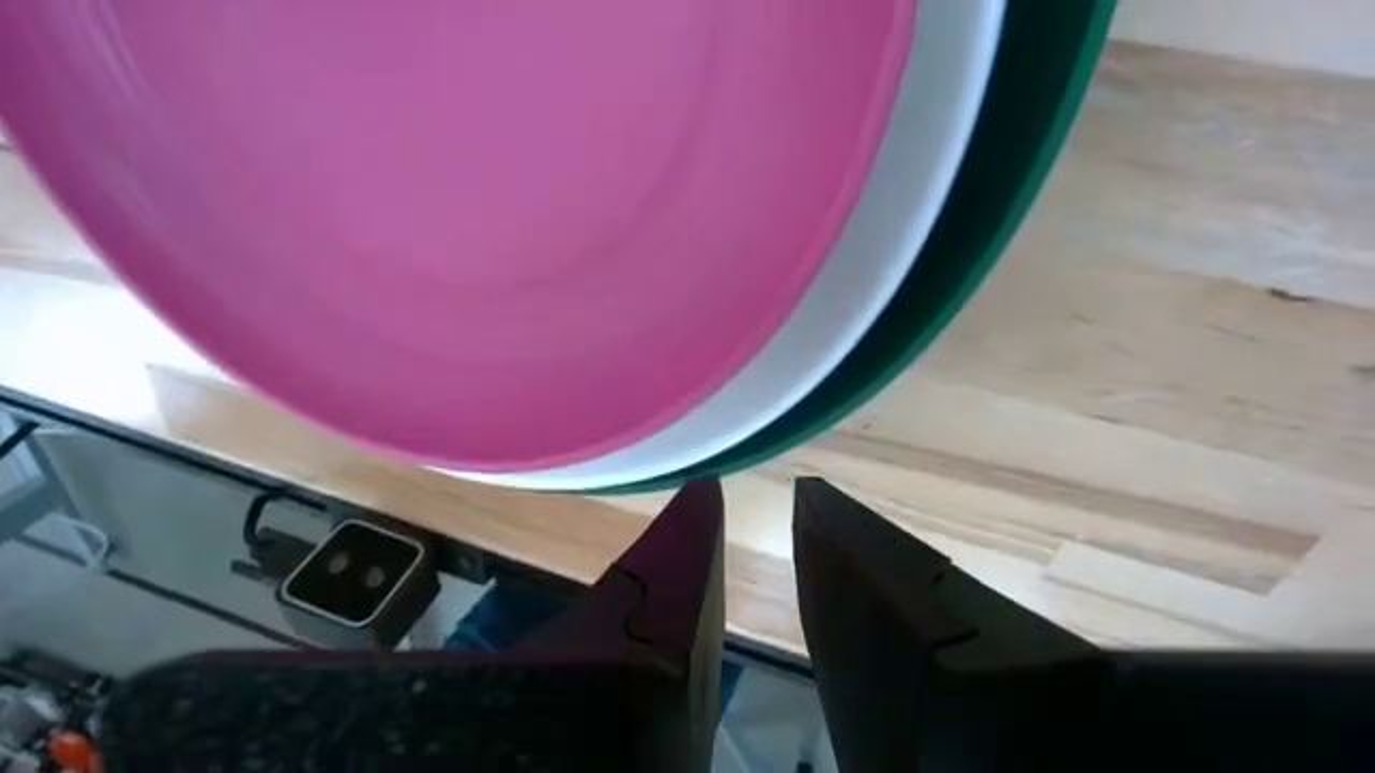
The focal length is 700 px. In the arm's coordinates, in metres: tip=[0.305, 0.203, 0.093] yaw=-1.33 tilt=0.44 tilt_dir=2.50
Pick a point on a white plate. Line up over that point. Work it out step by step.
White plate: at (656, 458)
Going straight down, the gripper lands at: (855, 270)
Error right in the picture ≈ -0.026 m
Error up in the picture ≈ -0.015 m
Picture right, in the arm's axes = (cos(yaw), sin(yaw)) = (cos(-1.33), sin(-1.33)) = (0.238, -0.971)
Picture up, in the arm's axes = (-sin(yaw), cos(yaw)) = (0.971, 0.238)
Move = error right × picture right + error up × picture up = -0.026 × (0.238, -0.971) + (-0.015) × (0.971, 0.238) = (-0.021, 0.022) m
New position = tip + move = (0.305, 0.203) + (-0.021, 0.022) = (0.284, 0.225) m
Length of the move = √((-0.021)² + 0.022²) = 0.030 m
Lined up before moving (within 0.02 m)? 0.030 ≥ 0.02, so no
